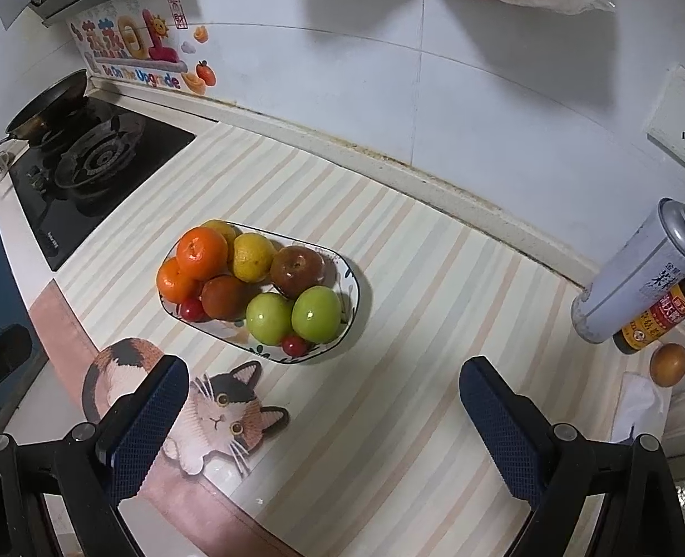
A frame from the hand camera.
- please estimate depth for the point at <215, 23>
- 43.4 cm
- Not the pixel distance, the real one: how far is the point at <232, 369> from the point at <343, 409>?
- 14.1 cm
- How far does the gas stove lie from the point of view of this shot?
- 54.4 cm
